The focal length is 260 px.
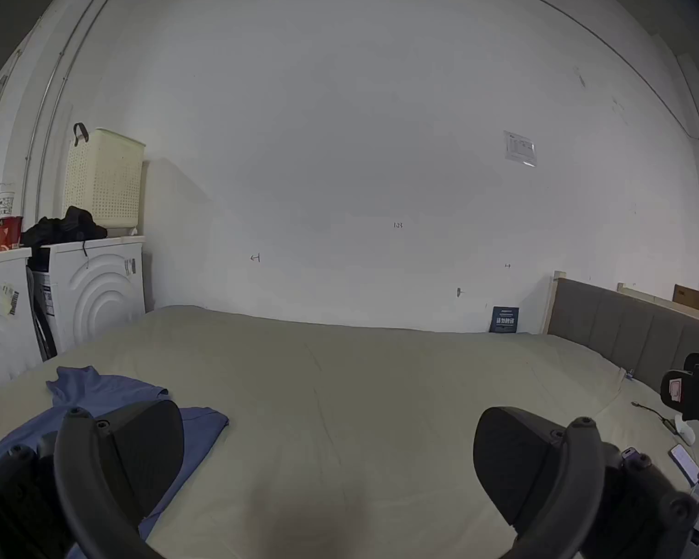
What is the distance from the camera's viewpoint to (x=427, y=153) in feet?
3.614

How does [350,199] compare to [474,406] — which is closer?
[474,406]

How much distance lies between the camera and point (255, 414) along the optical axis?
0.478 metres

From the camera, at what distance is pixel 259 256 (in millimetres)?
1154

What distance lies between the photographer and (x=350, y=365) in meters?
0.760

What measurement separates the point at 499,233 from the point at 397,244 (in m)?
0.544

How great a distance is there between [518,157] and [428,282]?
2.769ft

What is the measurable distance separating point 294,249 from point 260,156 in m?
0.471

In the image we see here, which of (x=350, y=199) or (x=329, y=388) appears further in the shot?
(x=350, y=199)

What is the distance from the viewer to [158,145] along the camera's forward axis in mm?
1041

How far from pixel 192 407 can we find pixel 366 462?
354 mm

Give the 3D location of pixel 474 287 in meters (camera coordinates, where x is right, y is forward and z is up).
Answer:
(0.614, 1.200, -0.036)

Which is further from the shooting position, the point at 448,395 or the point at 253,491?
the point at 448,395

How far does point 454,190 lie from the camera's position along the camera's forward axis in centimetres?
113.1

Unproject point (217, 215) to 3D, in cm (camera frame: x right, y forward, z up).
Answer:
(-62.9, 112.0, 31.3)

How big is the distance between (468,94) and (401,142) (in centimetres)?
50.8

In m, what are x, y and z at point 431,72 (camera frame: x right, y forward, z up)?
(0.441, 1.028, 1.064)

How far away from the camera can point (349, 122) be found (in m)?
1.070

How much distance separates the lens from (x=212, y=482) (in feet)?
0.935

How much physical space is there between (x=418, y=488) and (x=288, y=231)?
106.3 centimetres

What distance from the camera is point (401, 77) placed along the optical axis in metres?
1.034

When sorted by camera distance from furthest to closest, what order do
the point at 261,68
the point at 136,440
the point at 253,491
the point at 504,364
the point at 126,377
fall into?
the point at 261,68
the point at 504,364
the point at 126,377
the point at 253,491
the point at 136,440

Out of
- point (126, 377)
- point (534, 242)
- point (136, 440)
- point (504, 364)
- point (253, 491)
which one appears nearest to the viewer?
point (136, 440)
